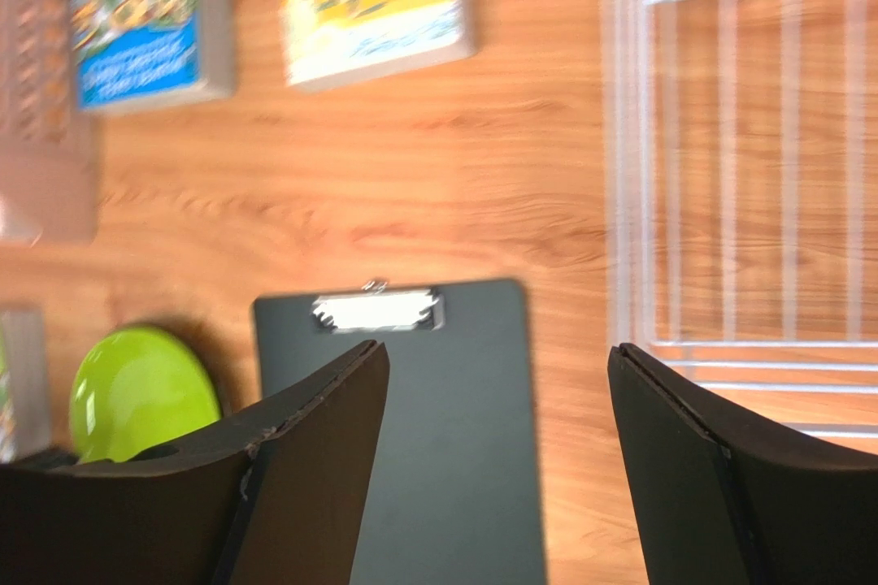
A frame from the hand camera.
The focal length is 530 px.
**In the picture, does the path from the clipboard at (454, 509) to the lime green plate at (142, 400) go down or up?**
Up

**Taking the clipboard at (454, 509) as the fixed target, in which direction, right or left, must the lime green plate at (142, 400) travel within the frame?**
Right

